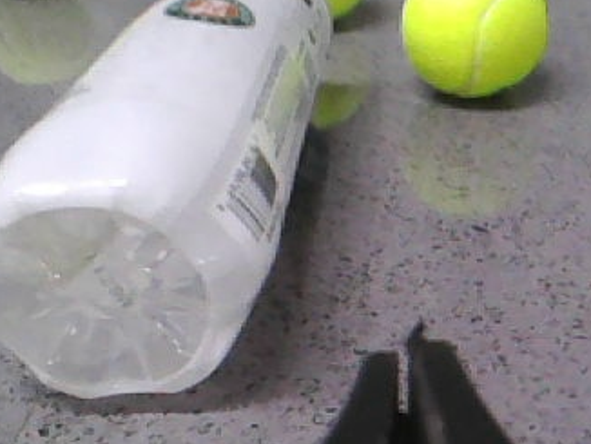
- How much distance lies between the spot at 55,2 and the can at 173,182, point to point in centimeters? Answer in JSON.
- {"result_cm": 39.2}
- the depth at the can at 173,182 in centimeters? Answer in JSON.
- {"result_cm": 21.5}
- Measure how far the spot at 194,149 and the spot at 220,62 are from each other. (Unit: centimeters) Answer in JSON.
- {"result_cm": 4.8}
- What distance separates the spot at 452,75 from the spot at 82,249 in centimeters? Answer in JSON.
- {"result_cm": 22.1}
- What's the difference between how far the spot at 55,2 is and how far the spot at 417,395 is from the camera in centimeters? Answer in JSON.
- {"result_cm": 46.9}
